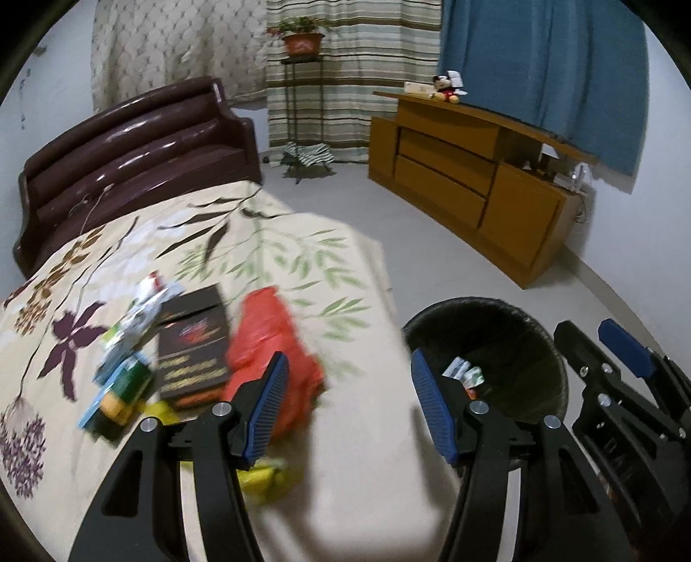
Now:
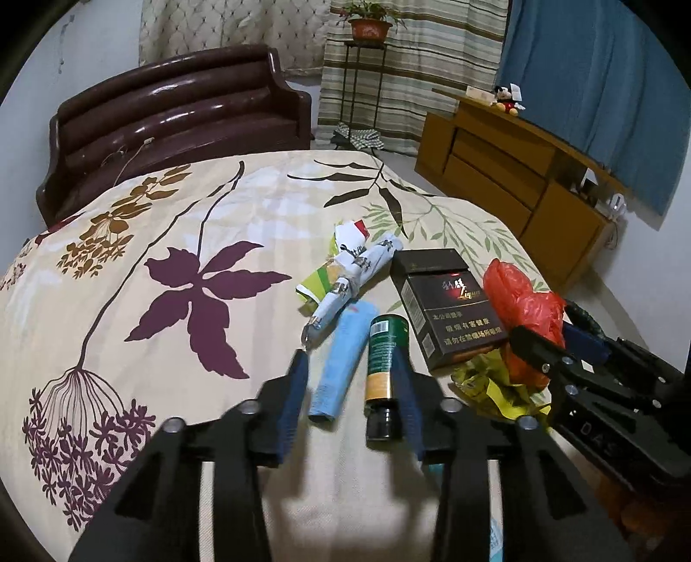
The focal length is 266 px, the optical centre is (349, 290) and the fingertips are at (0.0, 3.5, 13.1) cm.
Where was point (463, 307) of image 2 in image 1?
[194, 350]
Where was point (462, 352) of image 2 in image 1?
[182, 398]
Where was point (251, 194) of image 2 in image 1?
[124, 253]
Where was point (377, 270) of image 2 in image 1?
[153, 319]
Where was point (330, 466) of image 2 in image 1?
[95, 463]
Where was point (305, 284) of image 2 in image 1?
[105, 337]
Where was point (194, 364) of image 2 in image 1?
[60, 392]
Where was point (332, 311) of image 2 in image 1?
[111, 358]
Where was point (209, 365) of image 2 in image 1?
[65, 393]
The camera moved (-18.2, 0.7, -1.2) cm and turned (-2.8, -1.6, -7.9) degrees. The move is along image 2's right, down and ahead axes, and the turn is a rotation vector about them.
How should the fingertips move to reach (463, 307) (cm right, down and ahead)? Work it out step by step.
Match in image 1: (194, 350)
Lens distortion: too large to triangulate
Depth ≈ 16.4 cm
Right of the camera ≈ 7.5 cm
Down from the camera ≈ 1.1 cm
From the fingertips = (right, down, depth) - fingertips = (7.5, 1.1, 16.4) - (0.0, 3.5, 13.1) = (7.5, -2.4, 3.3) cm
Between the fingers? no
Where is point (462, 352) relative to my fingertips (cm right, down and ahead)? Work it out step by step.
Match in image 1: (182, 398)
Lens distortion: too large to triangulate
Depth ≈ 14.3 cm
Right of the camera ≈ 6.6 cm
Down from the camera ≈ 3.6 cm
From the fingertips = (right, down, depth) - fingertips = (6.6, 3.6, 14.3) - (0.0, 3.5, 13.1) = (6.6, 0.1, 1.2) cm
Between the fingers? no
